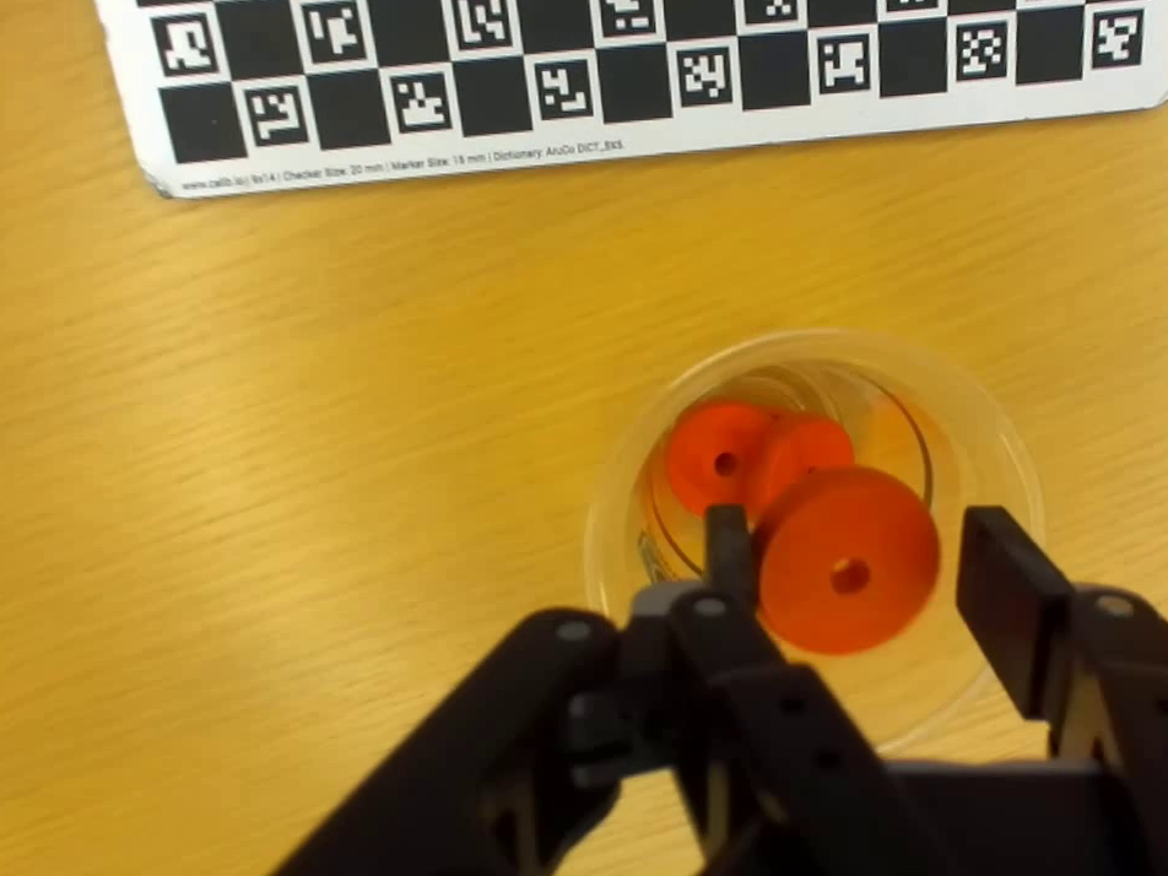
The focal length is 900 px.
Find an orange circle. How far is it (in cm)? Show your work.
Position in the image: (804, 448)
Edges: (747, 480), (842, 427)
Size in pixels = √((842 − 747)² + (480 − 427)²) = 109 px
Actual size ≈ 3.1 cm
Depth = focal length × actual size ÷ size in pixels = 900 × 3.1 ÷ 109 = 25.6 cm
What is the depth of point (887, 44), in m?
0.255
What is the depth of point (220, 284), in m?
0.267
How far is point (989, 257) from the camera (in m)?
0.277
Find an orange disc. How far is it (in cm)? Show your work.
Position in the image: (847, 530)
Edges: (841, 469), (855, 652)
Size in pixels = √((855 − 841)² + (652 − 469)²) = 184 px
Actual size ≈ 3.7 cm
Depth = focal length × actual size ÷ size in pixels = 900 × 3.7 ÷ 184 = 18.1 cm
